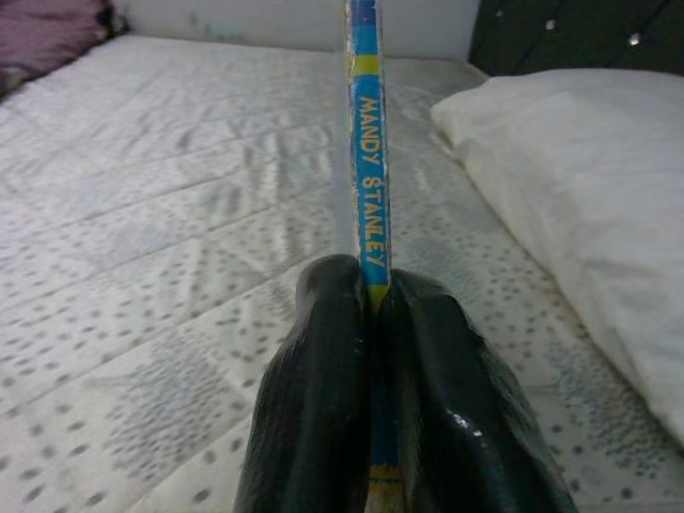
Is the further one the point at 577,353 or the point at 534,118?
the point at 534,118

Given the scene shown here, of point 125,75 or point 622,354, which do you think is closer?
point 622,354

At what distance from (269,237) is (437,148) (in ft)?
1.35

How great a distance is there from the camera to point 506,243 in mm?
510

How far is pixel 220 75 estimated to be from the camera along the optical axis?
1.00 metres

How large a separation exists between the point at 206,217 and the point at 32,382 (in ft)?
0.79

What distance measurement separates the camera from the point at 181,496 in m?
0.24

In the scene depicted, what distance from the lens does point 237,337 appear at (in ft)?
1.12

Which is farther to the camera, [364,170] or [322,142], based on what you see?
[322,142]

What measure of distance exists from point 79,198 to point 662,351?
56.9 centimetres

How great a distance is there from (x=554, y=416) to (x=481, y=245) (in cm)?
22.9

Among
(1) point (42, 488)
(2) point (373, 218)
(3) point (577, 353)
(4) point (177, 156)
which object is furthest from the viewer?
(4) point (177, 156)

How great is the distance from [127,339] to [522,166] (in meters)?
0.44

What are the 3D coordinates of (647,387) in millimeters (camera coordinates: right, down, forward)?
(202, 87, 289)

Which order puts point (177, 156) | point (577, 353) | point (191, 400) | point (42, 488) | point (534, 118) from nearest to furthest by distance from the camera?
point (42, 488)
point (191, 400)
point (577, 353)
point (534, 118)
point (177, 156)

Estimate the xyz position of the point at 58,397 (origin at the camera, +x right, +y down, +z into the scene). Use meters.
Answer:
(-0.187, 0.092, 0.284)

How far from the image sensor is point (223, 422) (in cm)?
27.9

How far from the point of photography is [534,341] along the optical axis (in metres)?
0.37

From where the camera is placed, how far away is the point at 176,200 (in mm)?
513

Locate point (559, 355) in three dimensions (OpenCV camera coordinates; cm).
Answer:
(17.9, 8.3, 36.1)

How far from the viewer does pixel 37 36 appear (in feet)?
3.35

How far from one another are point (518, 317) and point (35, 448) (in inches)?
14.71

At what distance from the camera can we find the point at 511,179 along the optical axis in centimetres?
51.4
